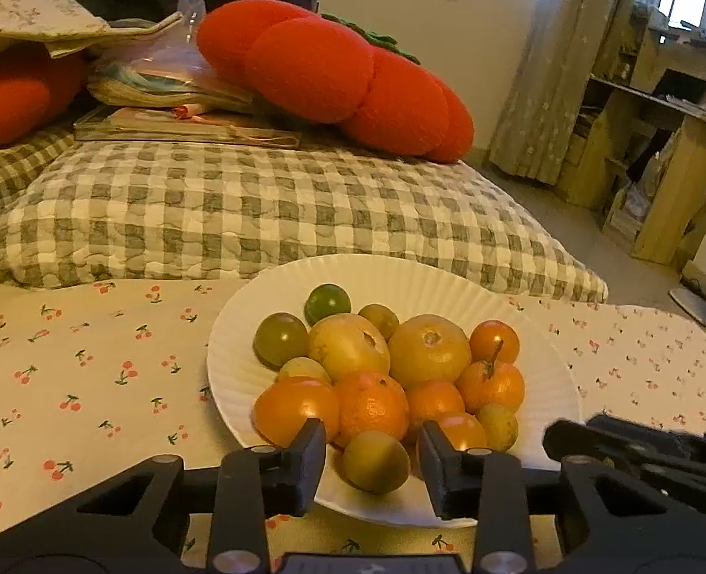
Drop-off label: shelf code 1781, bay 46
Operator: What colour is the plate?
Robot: The plate is white.
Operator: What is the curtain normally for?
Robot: Covering a window
Operator: I'm trying to figure out how much farther back the checked quilt at <263, 209> is than the cherry-print cloth at <50, 385>. Any idea?
Robot: Around 12.4 cm
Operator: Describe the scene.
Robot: A plate of mixed round fruit sits on a cloth printed with small cherries, with black gripper fingers in front of it. Behind it are checked quilted bedding and a plump red cushion. A curtain and a cluttered wooden desk are in the background.
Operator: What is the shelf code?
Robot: 1781
Operator: Could you estimate how far the surface at <90, 58> is from the camera?
Robot: Around 46.4 cm
